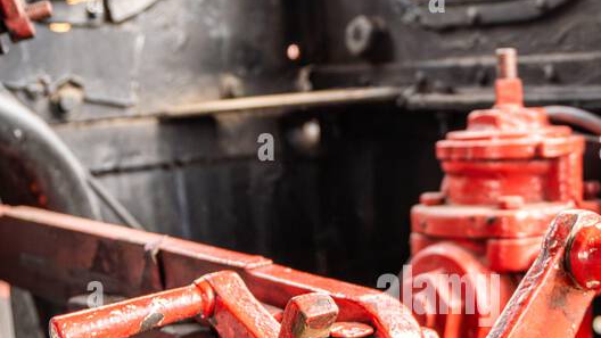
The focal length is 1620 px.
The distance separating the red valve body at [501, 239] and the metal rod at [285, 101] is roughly 0.61 m.
